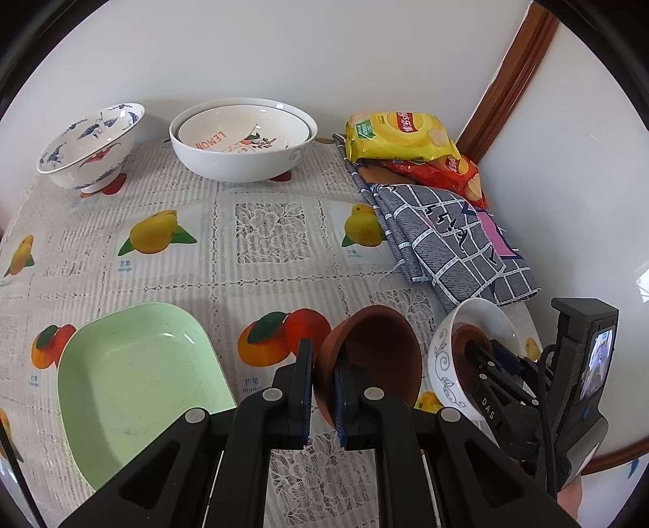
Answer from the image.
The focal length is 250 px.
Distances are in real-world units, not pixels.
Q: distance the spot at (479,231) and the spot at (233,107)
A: 42.8 cm
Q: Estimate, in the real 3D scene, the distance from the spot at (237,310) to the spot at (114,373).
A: 12.4 cm
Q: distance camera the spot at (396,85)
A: 35.4 cm
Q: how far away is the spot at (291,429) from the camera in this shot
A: 6.4 cm
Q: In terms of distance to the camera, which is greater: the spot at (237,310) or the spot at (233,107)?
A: the spot at (233,107)
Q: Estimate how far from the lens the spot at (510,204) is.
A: 44.0 cm
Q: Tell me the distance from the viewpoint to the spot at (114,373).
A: 13.6 cm
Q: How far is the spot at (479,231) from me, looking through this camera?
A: 32.2 cm
